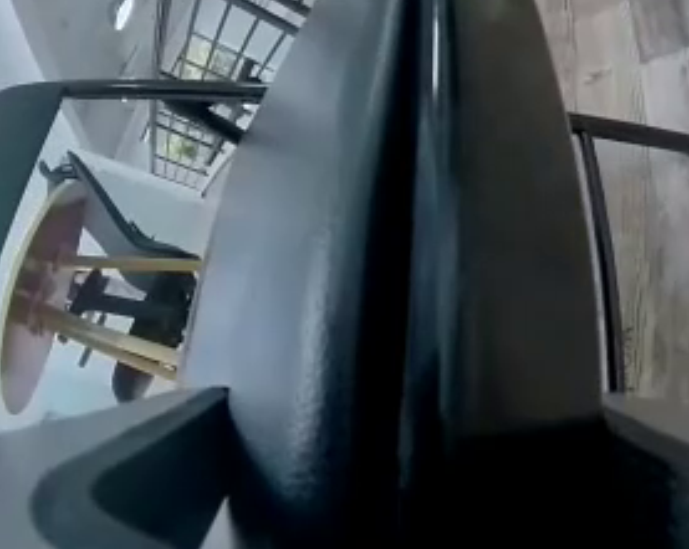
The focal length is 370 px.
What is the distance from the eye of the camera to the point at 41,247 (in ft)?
2.307

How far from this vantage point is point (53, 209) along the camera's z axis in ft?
2.407

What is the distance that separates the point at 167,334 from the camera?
1.269m

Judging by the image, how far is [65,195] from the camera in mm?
791
